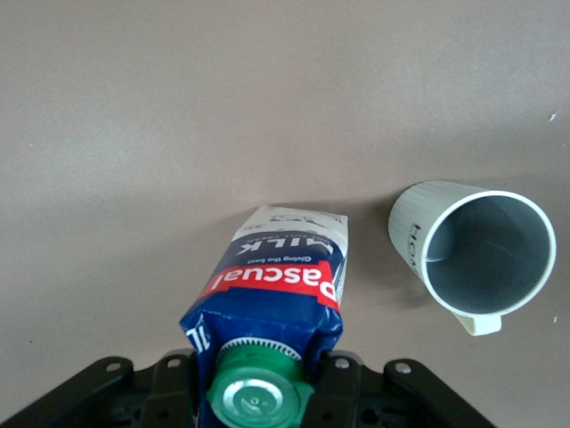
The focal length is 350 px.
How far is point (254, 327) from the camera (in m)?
0.115
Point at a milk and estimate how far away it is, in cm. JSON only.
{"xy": [277, 283], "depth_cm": 13.0}
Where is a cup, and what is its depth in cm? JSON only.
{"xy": [482, 254], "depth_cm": 27.4}
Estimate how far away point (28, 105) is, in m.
0.298
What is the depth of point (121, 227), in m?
0.317
